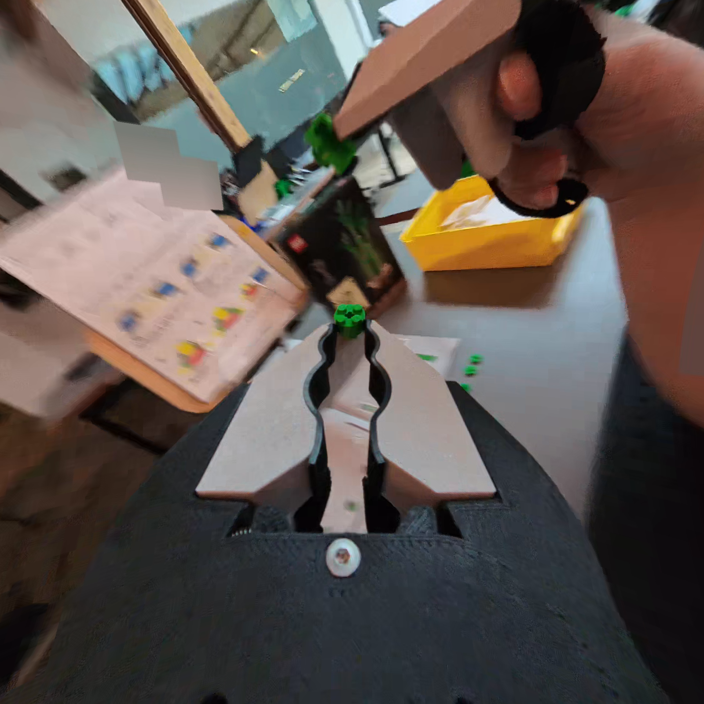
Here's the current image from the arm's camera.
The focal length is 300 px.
* **the small round green brick at x=349, y=321 observed depth:** 5.5 inches
* **3D dist the grey worktable at x=533, y=343 to the open instruction booklet at x=160, y=274:** 24.2 inches
* **the yellow bin at x=491, y=236 rearward offset from the grey worktable at x=533, y=343:** 3.3 inches
* **point-to-point distance the small round green brick at x=349, y=321–the spot at x=21, y=429:** 246.3 inches
* **distance from camera to the open instruction booklet at x=160, y=274:** 19.9 inches
* **the spot at x=586, y=29-the spot at x=477, y=469 closer to camera:** the spot at x=477, y=469
